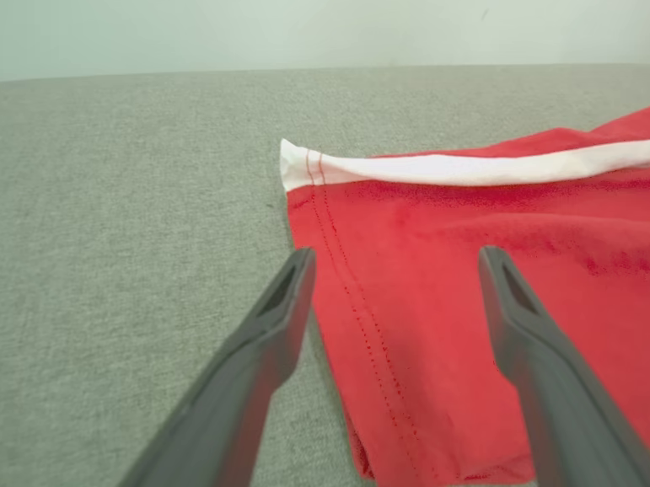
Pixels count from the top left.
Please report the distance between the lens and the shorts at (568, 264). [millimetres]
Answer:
Around 163 millimetres.
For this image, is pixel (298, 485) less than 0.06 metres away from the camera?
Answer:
No.
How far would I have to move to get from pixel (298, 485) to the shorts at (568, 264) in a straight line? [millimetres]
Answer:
Around 132 millimetres.
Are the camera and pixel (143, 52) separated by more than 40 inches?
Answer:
No.
